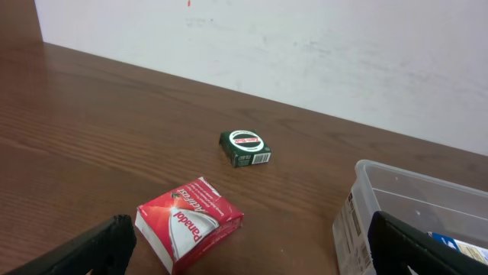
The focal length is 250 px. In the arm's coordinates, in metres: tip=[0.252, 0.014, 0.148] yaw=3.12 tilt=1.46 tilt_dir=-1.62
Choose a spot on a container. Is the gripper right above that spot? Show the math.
Container: at (441, 206)
Going straight down, the gripper lands: below the image
Gap right in the image ≈ 0.264 m
Gap up in the image ≈ 0.144 m
Image right, in the arm's axes = (cos(yaw), sin(yaw)) = (cos(3.12), sin(3.12)) = (-1.000, 0.022)
Image up, in the arm's axes = (-sin(yaw), cos(yaw)) = (-0.022, -1.000)
Move = gap right × image right + gap up × image up = 0.264 × (-1.000, 0.022) + 0.144 × (-0.022, -1.000) = (-0.267, -0.138) m
Goal = tip + move = (0.252, 0.014) + (-0.267, -0.138) = (-0.015, -0.124) m
Length of the move = √((-0.267)² + (-0.138)²) = 0.301 m
Lined up (within 0.02 m)? 0.301 ≥ 0.02, so no
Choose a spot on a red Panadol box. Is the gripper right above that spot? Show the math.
Red Panadol box: at (188, 218)
Going straight down, the gripper lands: below the image
Gap right in the image ≈ -0.026 m
Gap up in the image ≈ 0.098 m
Image right, in the arm's axes = (cos(yaw), sin(yaw)) = (cos(3.12), sin(3.12)) = (-1.000, 0.022)
Image up, in the arm's axes = (-sin(yaw), cos(yaw)) = (-0.022, -1.000)
Move = gap right × image right + gap up × image up = -0.026 × (-1.000, 0.022) + 0.098 × (-0.022, -1.000) = (0.024, -0.099) m
Goal = tip + move = (0.252, 0.014) + (0.024, -0.099) = (0.276, -0.085) m
Length of the move = √(0.024² + (-0.099)²) = 0.102 m
Lined up (within 0.02 m)? 0.102 ≥ 0.02, so no
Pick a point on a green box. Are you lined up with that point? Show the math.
Green box: at (246, 149)
Going straight down, the gripper lands: below the image
Gap right in the image ≈ 0.034 m
Gap up in the image ≈ 0.245 m
Image right, in the arm's axes = (cos(yaw), sin(yaw)) = (cos(3.12), sin(3.12)) = (-1.000, 0.022)
Image up, in the arm's axes = (-sin(yaw), cos(yaw)) = (-0.022, -1.000)
Move = gap right × image right + gap up × image up = 0.034 × (-1.000, 0.022) + 0.245 × (-0.022, -1.000) = (-0.039, -0.244) m
Goal = tip + move = (0.252, 0.014) + (-0.039, -0.244) = (0.213, -0.230) m
Length of the move = √((-0.039)² + (-0.244)²) = 0.247 m
Lined up (within 0.02 m)? 0.247 ≥ 0.02, so no
